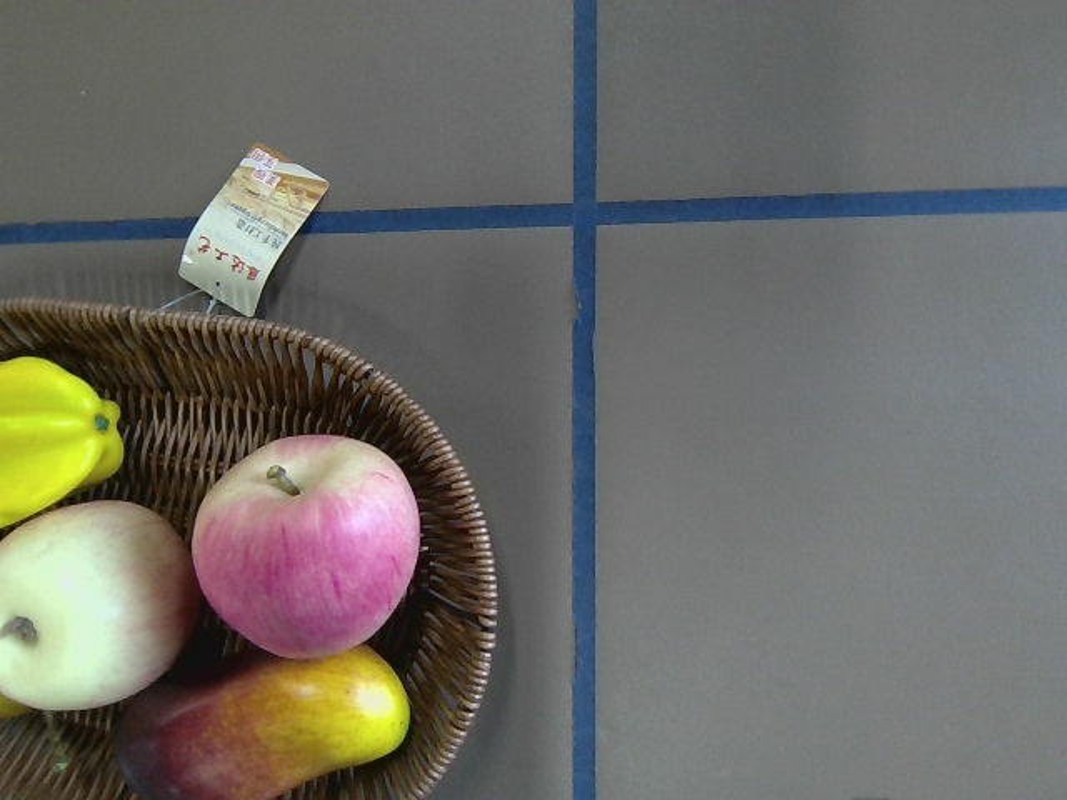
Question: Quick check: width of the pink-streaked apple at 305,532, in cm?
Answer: 8.0 cm, roughly.

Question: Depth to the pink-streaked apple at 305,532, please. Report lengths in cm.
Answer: Roughly 26.2 cm.

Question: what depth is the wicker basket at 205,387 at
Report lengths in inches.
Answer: 13.6 in or so.

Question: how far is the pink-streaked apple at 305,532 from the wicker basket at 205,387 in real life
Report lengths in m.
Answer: ~0.120 m

